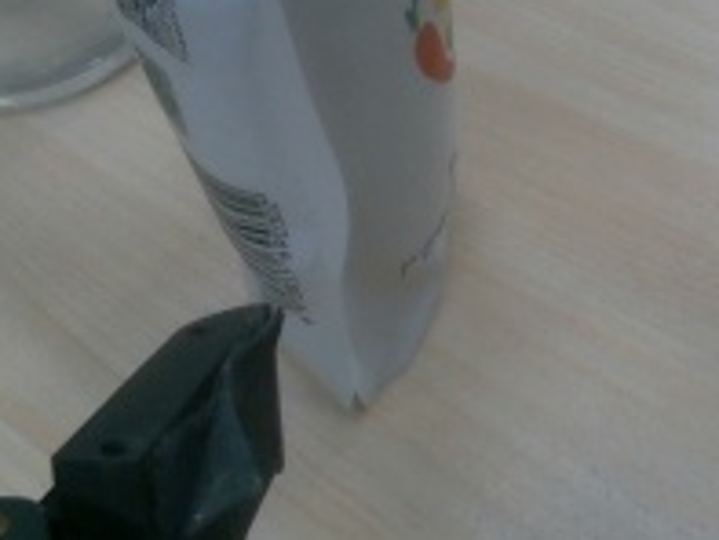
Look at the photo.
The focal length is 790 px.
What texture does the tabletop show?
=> Woodgrain
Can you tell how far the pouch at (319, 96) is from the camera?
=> 109 mm
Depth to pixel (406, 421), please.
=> 153 mm
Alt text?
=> A dark gripper finger reaches toward a white package standing on a pale wooden surface.
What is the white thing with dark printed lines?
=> A packet or pouch
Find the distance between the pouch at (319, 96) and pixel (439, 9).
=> 26 mm
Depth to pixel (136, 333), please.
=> 179 mm
